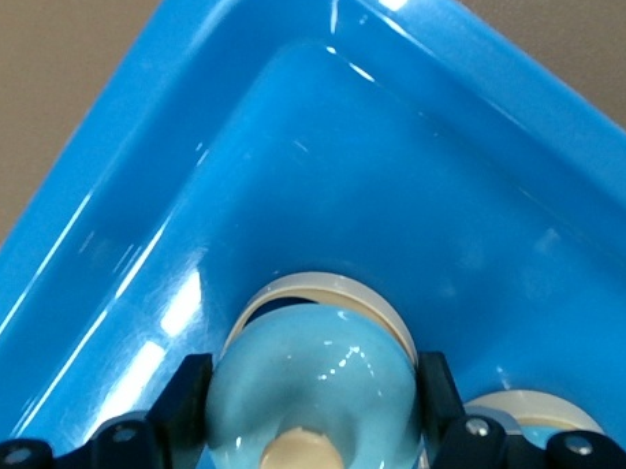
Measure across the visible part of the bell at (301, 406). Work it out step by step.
True size ≈ 5.2 cm
Edges: (208, 406), (416, 406)
Size in the image = 416 - 208 = 208 px
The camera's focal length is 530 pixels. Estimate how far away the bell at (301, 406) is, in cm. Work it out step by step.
Depth = focal length * true size / size in the image = 530 * 5.2 / 208 = 13.2 cm
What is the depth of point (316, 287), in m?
0.151
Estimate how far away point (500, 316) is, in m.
0.164
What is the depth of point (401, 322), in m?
0.159
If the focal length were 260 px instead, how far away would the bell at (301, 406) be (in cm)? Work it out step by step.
Depth = focal length * true size / size in the image = 260 * 5.2 / 208 = 6.5 cm
